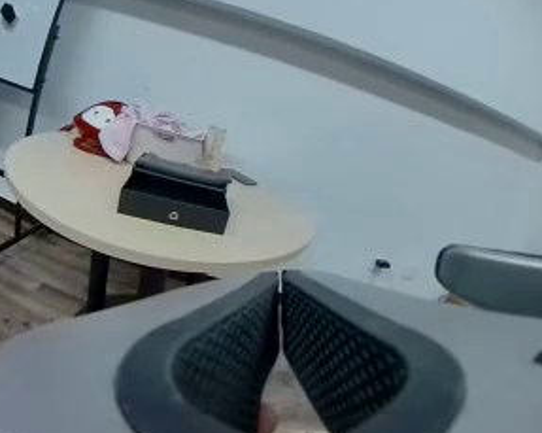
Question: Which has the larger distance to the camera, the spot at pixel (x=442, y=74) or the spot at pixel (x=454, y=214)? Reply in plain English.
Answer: The spot at pixel (x=454, y=214) is the farther one.

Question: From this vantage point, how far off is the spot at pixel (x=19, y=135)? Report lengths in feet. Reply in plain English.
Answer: The depth is 4.1 feet.

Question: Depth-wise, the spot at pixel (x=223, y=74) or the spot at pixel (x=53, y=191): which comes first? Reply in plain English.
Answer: That would be the spot at pixel (x=53, y=191).

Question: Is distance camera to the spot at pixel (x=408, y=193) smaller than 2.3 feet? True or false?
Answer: false

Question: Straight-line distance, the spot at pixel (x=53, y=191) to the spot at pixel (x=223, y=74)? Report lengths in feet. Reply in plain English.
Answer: Looks like 3.3 feet.

